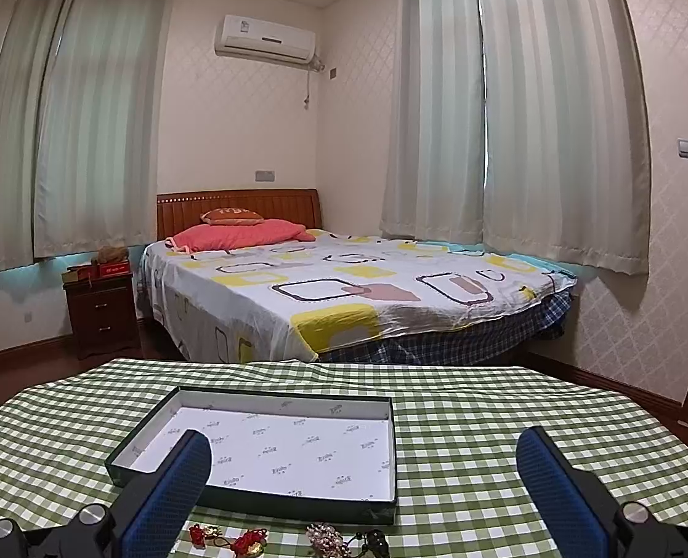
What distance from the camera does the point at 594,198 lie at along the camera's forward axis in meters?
1.40

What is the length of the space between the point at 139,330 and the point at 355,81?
2444 mm

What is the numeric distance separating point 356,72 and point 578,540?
3.13 metres

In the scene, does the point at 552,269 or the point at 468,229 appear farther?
the point at 468,229

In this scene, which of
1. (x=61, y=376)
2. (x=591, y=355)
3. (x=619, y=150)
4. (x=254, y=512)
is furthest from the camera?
(x=61, y=376)

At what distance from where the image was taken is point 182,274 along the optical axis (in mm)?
1523

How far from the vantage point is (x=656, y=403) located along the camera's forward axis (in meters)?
1.22

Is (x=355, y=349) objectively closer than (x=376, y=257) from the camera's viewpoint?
Yes

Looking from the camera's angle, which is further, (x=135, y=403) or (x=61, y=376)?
(x=61, y=376)

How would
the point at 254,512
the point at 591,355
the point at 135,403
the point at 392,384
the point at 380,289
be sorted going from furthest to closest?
the point at 591,355
the point at 380,289
the point at 392,384
the point at 135,403
the point at 254,512

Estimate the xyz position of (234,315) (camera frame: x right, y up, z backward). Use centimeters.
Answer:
(-29.1, -9.2, -97.9)

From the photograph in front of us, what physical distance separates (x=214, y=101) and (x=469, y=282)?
238.0cm

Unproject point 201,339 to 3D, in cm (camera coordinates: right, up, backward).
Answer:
(-50.4, -20.4, -125.9)

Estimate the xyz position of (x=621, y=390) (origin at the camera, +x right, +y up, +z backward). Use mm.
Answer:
(1314, -483, -1378)

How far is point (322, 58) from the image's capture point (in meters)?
2.99

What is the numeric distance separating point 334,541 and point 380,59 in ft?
9.52

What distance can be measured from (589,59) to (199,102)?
8.322ft

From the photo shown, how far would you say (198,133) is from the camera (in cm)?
255.5

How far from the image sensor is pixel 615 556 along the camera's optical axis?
46mm

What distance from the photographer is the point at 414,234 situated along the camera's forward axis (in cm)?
227.2

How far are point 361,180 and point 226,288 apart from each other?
1952mm

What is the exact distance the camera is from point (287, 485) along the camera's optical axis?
36.7 cm

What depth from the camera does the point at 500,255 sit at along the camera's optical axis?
186.1 cm
